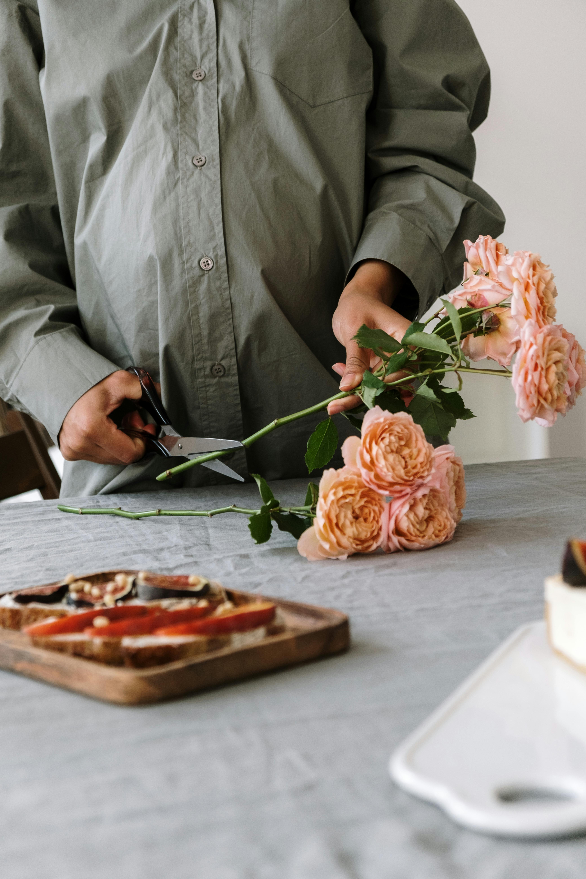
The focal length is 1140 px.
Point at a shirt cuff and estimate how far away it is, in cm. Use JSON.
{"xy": [58, 376], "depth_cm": 108.8}
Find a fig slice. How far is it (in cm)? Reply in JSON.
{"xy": [170, 586], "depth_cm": 71.0}
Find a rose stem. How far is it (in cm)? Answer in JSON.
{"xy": [173, 512], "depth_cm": 96.2}
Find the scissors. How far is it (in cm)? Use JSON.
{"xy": [171, 436], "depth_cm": 103.0}
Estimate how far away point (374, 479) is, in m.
0.82
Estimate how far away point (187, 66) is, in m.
1.11
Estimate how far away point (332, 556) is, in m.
0.83
